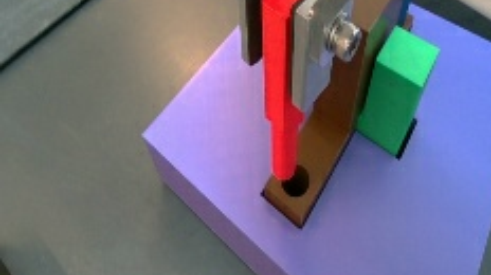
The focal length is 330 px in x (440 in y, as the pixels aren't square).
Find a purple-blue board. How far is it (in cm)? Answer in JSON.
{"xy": [384, 267], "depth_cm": 20.1}
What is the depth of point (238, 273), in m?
0.257
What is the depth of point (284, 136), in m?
0.174
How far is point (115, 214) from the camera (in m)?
0.283
